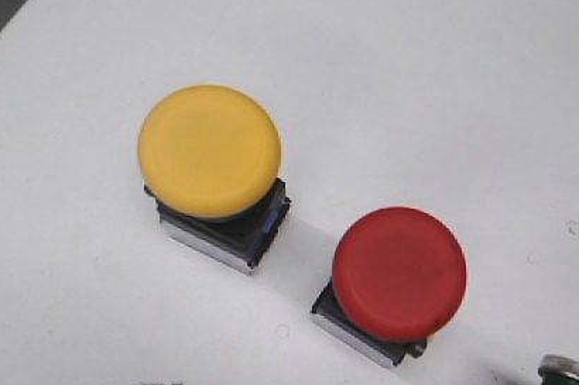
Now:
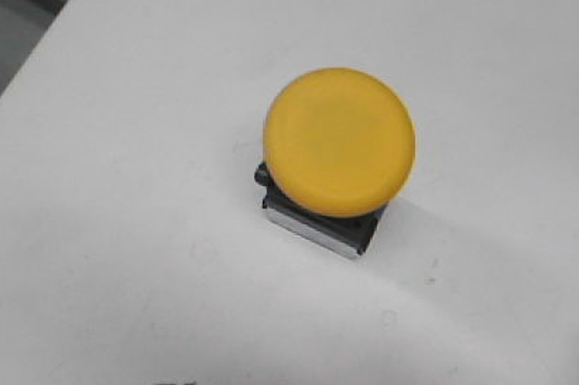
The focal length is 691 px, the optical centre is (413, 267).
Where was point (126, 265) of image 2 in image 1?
[28, 275]
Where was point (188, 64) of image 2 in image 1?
[103, 94]
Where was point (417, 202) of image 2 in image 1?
[315, 223]
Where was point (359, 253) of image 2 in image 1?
[250, 266]
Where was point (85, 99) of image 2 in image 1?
[3, 123]
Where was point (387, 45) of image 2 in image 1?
[293, 82]
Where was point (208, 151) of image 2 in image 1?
[116, 172]
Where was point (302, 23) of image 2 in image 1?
[214, 60]
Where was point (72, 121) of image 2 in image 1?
out of view
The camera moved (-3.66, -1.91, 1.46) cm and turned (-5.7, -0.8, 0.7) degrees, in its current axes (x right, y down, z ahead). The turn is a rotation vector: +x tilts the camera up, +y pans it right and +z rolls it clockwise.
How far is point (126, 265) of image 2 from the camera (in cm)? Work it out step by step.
Same point in image 1: (28, 275)
Lens distortion: small
With the camera's turn undone = (28, 275) rotated by (5.7, 0.8, -0.7) degrees = (39, 211)
Shift in x = 39 − 126 = -87 px
Pixels from centre = 39 − 413 = -374 px
Depth = (focal length × move right − pixels from centre × move ahead) ÷ shift = (691 × (-3.66) − (-374) × 1.46) ÷ (-87) = (-2529.06 − (-546.04)) ÷ (-87) = -1983.02 ÷ (-87) = 22.8 cm
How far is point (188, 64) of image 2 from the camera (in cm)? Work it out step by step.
Same point in image 1: (103, 94)
Lens distortion: small
With the camera's turn undone = (103, 94) rotated by (5.7, 0.8, -0.7) degrees = (103, 24)
Shift in x = 103 − 188 = -85 px
Pixels from centre = 103 − 413 = -310 px
Depth = (focal length × move right − pixels from centre × move ahead) ÷ shift = (691 × (-3.66) − (-310) × 1.46) ÷ (-85) = (-2529.06 − (-452.6)) ÷ (-85) = -2076.46 ÷ (-85) = 24.4 cm
